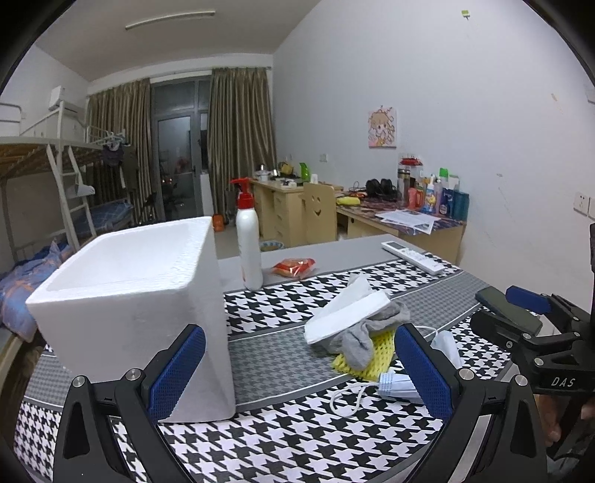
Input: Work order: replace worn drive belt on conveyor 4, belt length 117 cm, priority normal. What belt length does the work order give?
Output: The work order gives a belt length of 117 cm.
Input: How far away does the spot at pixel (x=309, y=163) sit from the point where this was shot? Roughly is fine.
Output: 2559 millimeters
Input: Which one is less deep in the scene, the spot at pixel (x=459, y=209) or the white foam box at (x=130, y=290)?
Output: The white foam box at (x=130, y=290)
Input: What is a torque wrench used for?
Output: It is used to tighten a bolt or nut to a set torque.
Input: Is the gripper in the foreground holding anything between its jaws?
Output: No, the jaws with the blue pads are open and hold nothing.
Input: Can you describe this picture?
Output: Open gripper jaws with blue pads face a table with a black and white patterned cover, a foam container, a bottle and cloths, in a room with a bunk bed, desks and curtains.
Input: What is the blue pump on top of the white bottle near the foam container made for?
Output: The pump top is red, not blue.
